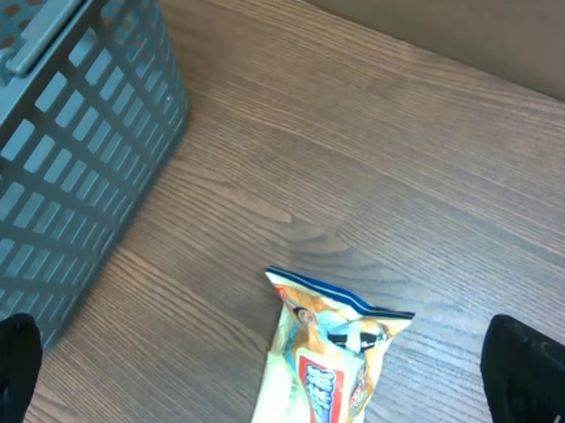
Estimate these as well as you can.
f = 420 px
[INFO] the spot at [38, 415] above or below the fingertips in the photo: below
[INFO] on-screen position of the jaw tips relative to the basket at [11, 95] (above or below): below
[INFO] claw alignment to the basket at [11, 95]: left 12.7 centimetres, then up 1.9 centimetres
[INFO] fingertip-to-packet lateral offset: right 6.9 centimetres
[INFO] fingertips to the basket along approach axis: 14.8 centimetres
